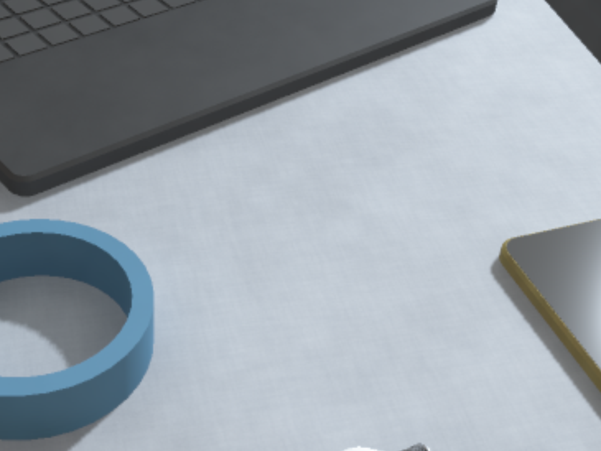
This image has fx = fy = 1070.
<question>Based on this photo, what's the distance between pixel 180,336 and pixel 382,114? In mm, please.</question>
<answer>~190mm</answer>
<question>Measure the straight-line distance from pixel 511,353 to pixel 209,15. In mm, please.</question>
<answer>270mm or so.</answer>
<question>Report the depth value at pixel 549,48. In mm, please.</question>
<answer>It's about 627mm away.</answer>
<question>How far do you reckon pixel 549,48 is from pixel 91,302? In mm, please.</question>
<answer>329mm</answer>
